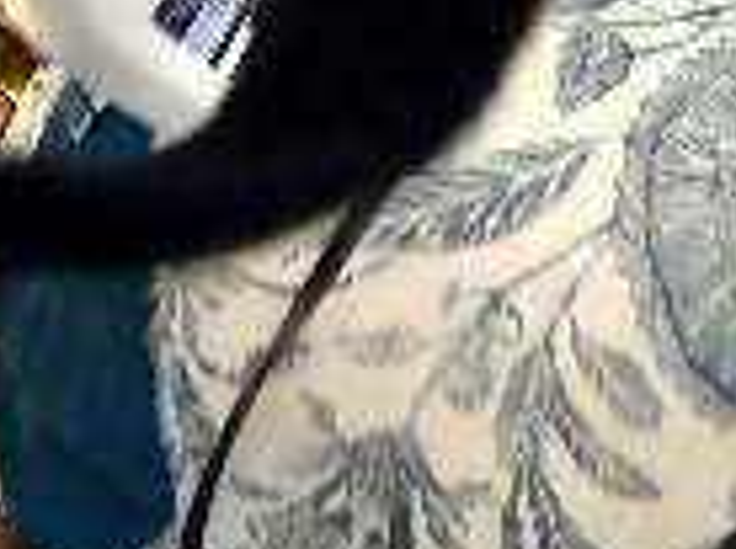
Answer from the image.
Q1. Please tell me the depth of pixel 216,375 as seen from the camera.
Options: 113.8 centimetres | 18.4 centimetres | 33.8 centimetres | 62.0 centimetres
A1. 18.4 centimetres

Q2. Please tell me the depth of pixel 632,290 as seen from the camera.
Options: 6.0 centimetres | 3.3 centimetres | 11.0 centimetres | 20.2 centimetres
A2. 11.0 centimetres

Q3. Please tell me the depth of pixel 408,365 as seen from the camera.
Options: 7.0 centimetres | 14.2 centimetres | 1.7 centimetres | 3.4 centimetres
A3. 14.2 centimetres

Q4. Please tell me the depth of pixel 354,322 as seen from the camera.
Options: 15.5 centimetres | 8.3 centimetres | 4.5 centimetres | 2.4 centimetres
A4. 15.5 centimetres

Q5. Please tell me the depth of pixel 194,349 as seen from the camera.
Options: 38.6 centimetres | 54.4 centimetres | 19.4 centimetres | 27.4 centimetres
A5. 19.4 centimetres

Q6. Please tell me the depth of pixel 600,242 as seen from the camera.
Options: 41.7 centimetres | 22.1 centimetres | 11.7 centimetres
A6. 11.7 centimetres

